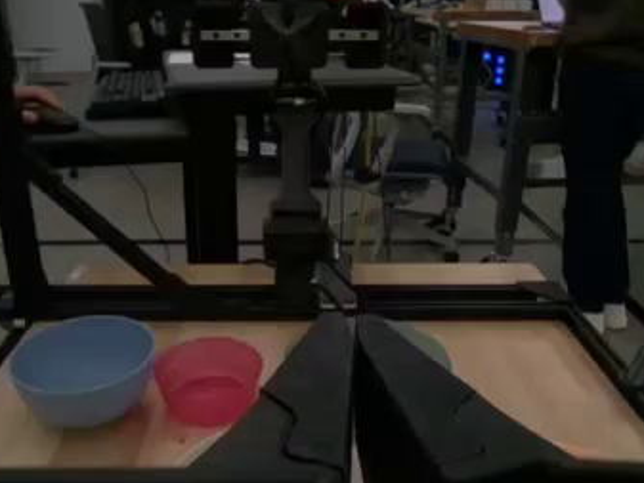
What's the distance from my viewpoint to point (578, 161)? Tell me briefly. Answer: The distance between the lens and point (578, 161) is 2069 millimetres.
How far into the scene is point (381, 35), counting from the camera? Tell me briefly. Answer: The photo places point (381, 35) at a depth of 618 millimetres.
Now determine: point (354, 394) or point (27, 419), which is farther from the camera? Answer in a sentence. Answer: Looking at point (354, 394) and point (27, 419), the one further back is point (27, 419).
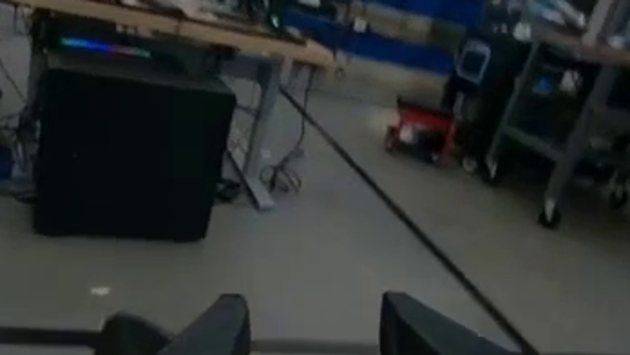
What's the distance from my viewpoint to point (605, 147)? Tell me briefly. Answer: The distance between the lens and point (605, 147) is 3772 millimetres.
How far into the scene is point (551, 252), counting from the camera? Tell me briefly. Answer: The photo places point (551, 252) at a depth of 3111 millimetres.
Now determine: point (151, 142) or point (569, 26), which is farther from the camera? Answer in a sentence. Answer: Looking at point (151, 142) and point (569, 26), the one further back is point (569, 26).
